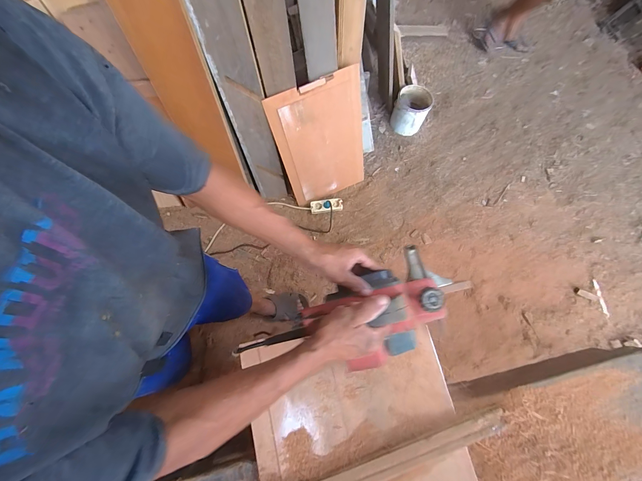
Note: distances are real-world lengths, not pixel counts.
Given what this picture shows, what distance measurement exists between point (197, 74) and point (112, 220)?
2.288ft

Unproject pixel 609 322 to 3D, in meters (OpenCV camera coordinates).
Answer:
(1.293, 0.368, 1.224)

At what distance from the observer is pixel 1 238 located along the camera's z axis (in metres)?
0.184

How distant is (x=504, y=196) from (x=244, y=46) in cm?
137.4

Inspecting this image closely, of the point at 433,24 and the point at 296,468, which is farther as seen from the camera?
the point at 433,24

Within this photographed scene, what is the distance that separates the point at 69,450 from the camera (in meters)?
0.224

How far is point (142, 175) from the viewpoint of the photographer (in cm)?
31.6

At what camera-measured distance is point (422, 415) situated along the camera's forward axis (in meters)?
0.490

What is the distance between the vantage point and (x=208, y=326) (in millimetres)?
1236

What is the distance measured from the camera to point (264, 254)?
4.269 ft

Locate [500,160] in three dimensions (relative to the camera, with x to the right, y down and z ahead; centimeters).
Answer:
(98.0, -44.0, 149.3)

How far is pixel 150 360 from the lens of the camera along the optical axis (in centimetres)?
51.2

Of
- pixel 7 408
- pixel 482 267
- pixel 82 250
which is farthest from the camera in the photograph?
pixel 482 267

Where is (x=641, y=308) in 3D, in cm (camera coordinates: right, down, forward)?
(143.5, 30.5, 122.2)

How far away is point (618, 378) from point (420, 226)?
93.6 centimetres

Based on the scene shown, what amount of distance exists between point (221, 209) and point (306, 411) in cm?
39.9

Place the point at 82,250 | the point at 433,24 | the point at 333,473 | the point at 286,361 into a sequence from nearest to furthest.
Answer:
the point at 82,250 → the point at 286,361 → the point at 333,473 → the point at 433,24

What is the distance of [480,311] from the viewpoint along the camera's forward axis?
48.67 inches

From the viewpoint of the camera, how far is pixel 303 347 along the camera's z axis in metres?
0.376

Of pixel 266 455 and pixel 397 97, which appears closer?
pixel 266 455

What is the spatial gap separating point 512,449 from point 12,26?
30.75 inches

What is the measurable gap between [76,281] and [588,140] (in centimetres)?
219.6

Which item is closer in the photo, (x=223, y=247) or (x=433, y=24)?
(x=223, y=247)
